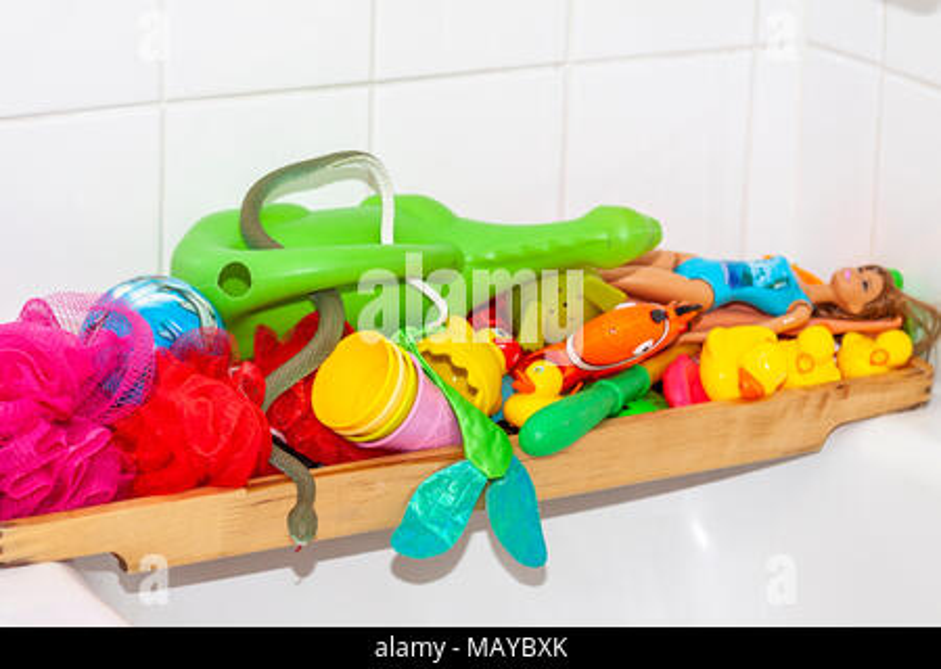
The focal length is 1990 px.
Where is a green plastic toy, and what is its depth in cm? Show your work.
Position in the image: (364, 254)
Edge pixels: (176, 274), (657, 237)
Size in the image = sqrt((657 - 176)^2 + (274 - 237)^2) = 482 px
Real size ≈ 34.9 cm
Depth = focal length * real size / size in the image = 1990 * 34.9 / 482 = 144.1 cm
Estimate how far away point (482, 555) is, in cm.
152.3
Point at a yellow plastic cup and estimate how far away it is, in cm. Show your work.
Position in the image: (356, 381)
Edge pixels: (327, 425), (385, 339)
Size in the image = sqrt((385 - 327)^2 + (425 - 339)^2) = 104 px
Real size ≈ 7.1 cm
Depth = focal length * real size / size in the image = 1990 * 7.1 / 104 = 135.9 cm
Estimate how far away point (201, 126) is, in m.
1.488
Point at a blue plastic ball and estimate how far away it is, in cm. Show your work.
Position in the image: (166, 306)
Edge pixels: (111, 289), (222, 327)
Size in the image = sqrt((222 - 111)^2 + (327 - 289)^2) = 117 px
Real size ≈ 8.0 cm
Depth = focal length * real size / size in the image = 1990 * 8.0 / 117 = 136.1 cm
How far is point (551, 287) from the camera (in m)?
1.486
